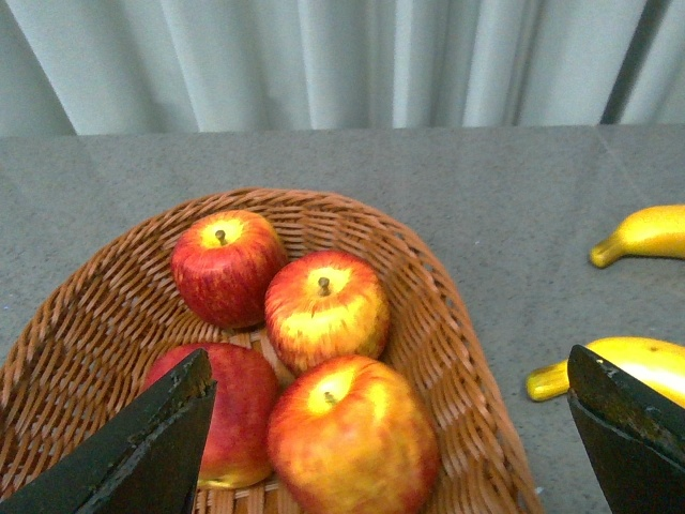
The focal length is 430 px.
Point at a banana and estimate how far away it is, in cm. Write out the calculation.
Pixel: (653, 232)
Opposite edges: (634, 212), (640, 255)
Apparent size = sqrt((640 - 634)**2 + (255 - 212)**2) = 43 px
Actual size ~ 3.3 cm
Distance from the camera = focal length * actual size / apparent size = 430 * 3.3 / 43 = 33.0 cm
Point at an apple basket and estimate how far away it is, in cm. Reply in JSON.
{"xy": [79, 361], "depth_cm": 24.4}
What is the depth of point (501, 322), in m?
0.298
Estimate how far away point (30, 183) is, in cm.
46.8
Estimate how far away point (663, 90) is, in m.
0.474
